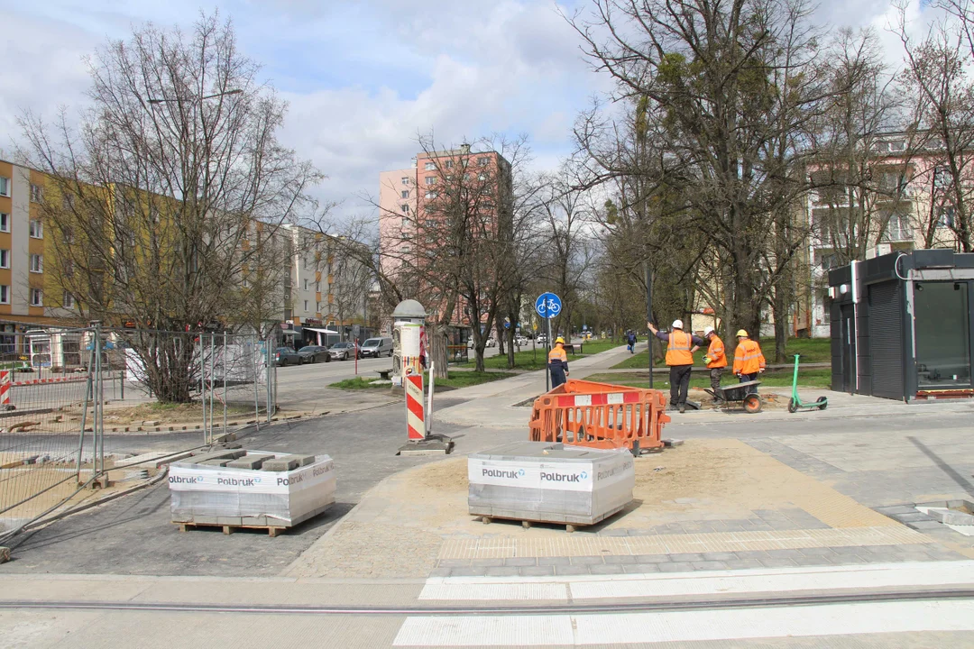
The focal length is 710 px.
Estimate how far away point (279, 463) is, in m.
7.121
